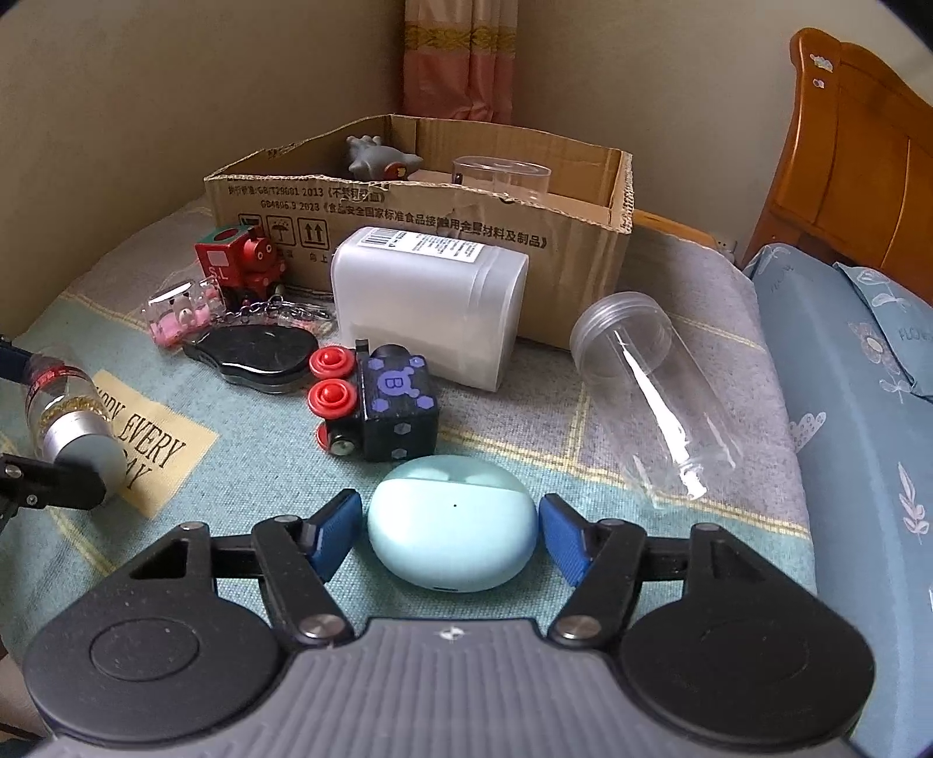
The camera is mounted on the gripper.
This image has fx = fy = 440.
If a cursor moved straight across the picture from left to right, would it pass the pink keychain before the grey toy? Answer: yes
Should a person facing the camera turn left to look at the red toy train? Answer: no
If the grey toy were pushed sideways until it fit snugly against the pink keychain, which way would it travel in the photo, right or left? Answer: left
